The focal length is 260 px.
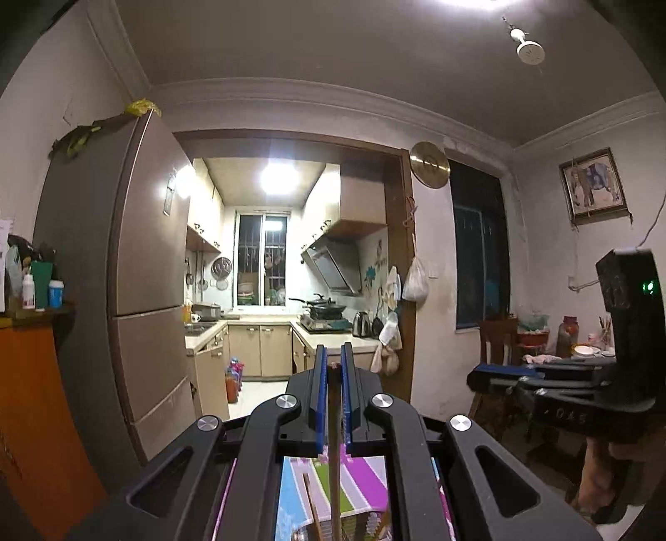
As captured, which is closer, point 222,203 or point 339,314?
point 339,314

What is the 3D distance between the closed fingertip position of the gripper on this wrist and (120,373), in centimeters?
80.1

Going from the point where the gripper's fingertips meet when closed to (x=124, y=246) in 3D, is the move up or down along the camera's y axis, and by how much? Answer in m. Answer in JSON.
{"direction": "up", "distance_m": 0.147}

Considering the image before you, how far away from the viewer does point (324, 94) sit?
54.50 inches

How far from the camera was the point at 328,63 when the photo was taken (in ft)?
3.795

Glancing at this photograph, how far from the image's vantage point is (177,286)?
1030 millimetres

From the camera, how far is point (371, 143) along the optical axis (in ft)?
4.897

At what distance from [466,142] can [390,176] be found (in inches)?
33.22

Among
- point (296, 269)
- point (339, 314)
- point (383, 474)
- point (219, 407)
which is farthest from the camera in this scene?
point (296, 269)

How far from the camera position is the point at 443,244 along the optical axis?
1.615 meters

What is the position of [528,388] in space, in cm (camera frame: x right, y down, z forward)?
(12.2, 6.5, 11.4)

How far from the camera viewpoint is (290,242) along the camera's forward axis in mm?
3648

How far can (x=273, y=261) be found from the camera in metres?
3.627

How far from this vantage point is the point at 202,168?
1.931 metres

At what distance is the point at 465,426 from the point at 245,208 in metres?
3.776

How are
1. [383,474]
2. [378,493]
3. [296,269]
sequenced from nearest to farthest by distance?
[378,493]
[383,474]
[296,269]

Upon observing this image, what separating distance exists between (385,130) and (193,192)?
1556 mm

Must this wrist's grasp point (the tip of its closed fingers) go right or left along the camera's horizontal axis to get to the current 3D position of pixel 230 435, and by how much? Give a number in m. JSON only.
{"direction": "left", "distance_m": 0.033}

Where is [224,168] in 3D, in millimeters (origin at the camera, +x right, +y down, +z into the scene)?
(-1064, -1132, 2193)

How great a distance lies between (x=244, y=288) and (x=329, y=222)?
2.000 meters

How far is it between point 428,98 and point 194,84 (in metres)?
1.644

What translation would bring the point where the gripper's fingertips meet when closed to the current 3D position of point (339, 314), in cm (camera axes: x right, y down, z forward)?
(6.8, 24.9, 222.2)

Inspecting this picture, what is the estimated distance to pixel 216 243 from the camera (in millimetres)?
2852

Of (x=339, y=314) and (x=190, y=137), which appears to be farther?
(x=339, y=314)

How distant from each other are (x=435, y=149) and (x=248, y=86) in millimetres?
1378

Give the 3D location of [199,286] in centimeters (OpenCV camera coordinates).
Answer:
(-177.6, 3.5, 312.4)

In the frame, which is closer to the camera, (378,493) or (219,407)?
(378,493)
